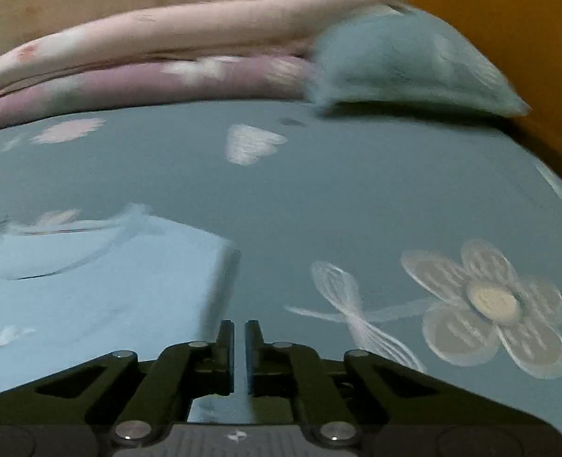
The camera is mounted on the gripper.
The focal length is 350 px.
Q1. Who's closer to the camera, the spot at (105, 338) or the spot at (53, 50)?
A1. the spot at (105, 338)

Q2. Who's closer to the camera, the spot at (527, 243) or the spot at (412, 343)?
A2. the spot at (412, 343)

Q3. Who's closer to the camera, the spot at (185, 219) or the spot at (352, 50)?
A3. the spot at (185, 219)

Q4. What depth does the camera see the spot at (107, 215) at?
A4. ~32.0 cm

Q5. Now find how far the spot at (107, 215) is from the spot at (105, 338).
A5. ~16.3 cm

